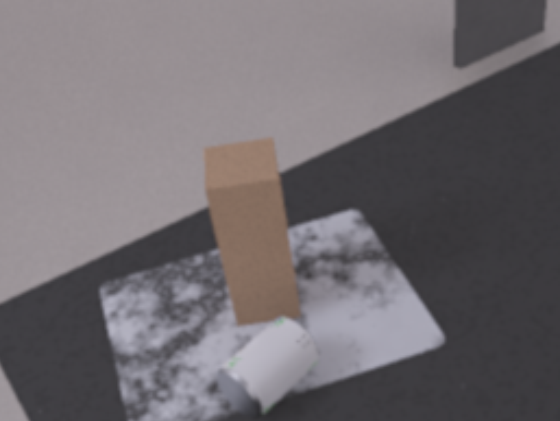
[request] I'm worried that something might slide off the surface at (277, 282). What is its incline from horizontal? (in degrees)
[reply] ~90°
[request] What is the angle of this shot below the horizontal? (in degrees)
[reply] ~36°
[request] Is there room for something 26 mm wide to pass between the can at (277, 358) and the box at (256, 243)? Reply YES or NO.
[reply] YES
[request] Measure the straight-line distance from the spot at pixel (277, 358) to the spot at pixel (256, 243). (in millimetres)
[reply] ~149 mm
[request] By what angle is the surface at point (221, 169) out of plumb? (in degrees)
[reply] ~90°
